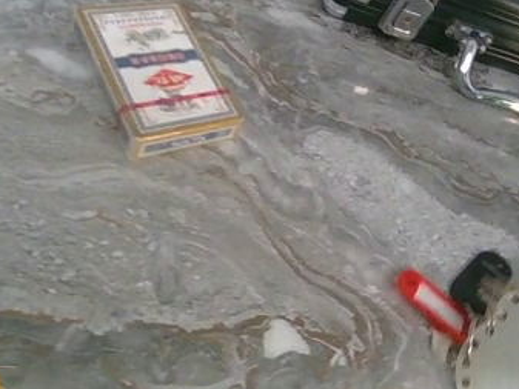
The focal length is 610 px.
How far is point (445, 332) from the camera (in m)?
0.30
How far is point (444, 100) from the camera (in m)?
0.41
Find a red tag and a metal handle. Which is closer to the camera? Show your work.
Red tag: pixel (448, 317), depth ~ 30.2 cm
Metal handle: pixel (473, 42), depth ~ 40.7 cm
Compare the depths: 30.2 < 40.7
Closer: red tag
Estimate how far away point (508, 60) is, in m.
0.44
